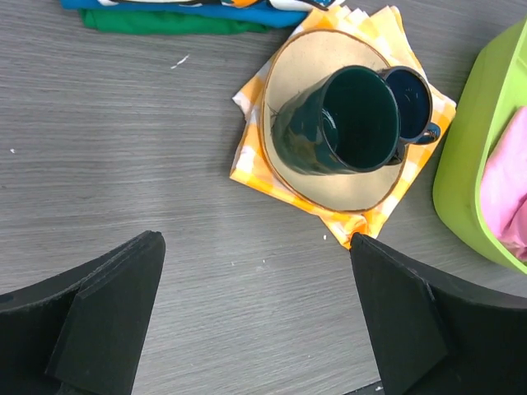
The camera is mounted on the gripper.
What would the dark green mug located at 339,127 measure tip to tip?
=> I make the dark green mug located at 339,127 about 114 mm.
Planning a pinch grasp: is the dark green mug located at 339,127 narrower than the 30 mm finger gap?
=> no
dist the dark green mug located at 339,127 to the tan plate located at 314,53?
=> Just about 83 mm.
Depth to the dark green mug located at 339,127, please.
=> About 345 mm from the camera.
